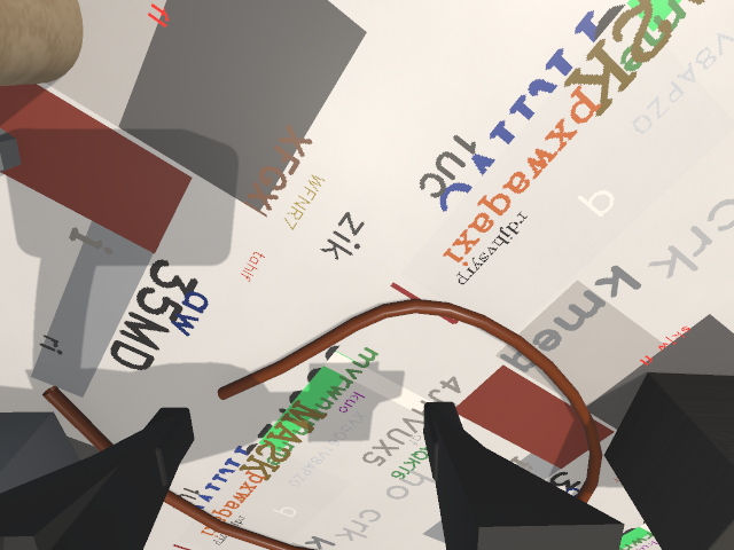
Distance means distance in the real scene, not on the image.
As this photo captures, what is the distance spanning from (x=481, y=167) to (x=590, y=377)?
101 mm

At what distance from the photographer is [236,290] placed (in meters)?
0.138

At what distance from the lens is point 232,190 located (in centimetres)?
12.1

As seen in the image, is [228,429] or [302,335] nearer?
[302,335]

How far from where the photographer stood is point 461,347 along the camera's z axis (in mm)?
152

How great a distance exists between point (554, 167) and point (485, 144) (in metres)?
0.023

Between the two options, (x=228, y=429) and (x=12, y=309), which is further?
(x=228, y=429)

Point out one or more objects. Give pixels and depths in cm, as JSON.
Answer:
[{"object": "block", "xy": [680, 458], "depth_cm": 14.1}]

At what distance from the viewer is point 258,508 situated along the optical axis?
7.85 inches

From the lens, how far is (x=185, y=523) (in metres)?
0.205

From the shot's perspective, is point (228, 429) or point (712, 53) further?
point (228, 429)

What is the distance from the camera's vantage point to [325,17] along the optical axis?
10.0 cm

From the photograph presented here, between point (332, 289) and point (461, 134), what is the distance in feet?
0.214

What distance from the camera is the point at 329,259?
0.133m

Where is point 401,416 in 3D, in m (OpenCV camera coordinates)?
(0.015, 0.061, 0.169)

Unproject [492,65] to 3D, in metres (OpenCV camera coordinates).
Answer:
(0.034, -0.056, 0.106)

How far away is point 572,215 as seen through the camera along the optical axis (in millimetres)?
126

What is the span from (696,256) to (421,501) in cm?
16.1
